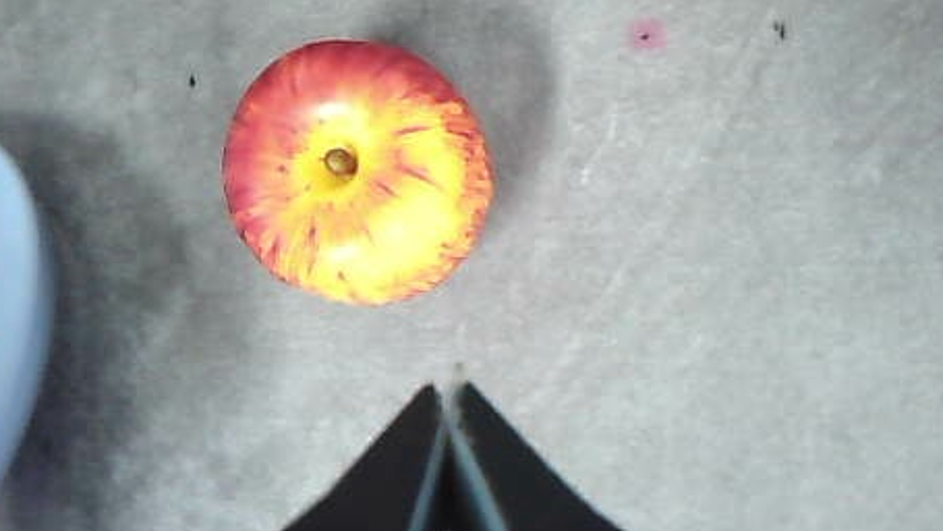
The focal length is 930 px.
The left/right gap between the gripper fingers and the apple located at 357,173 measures 25 mm left.
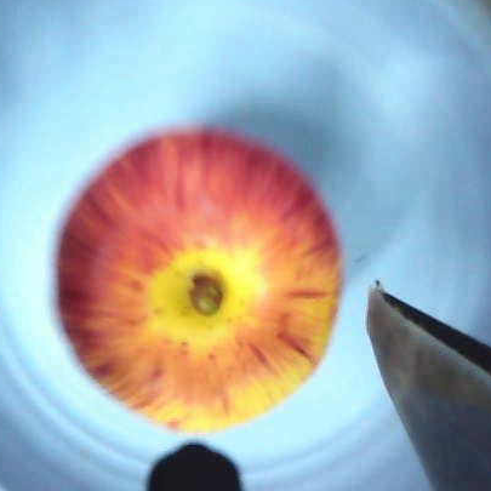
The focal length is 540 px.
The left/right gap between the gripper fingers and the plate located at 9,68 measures 62 mm left.
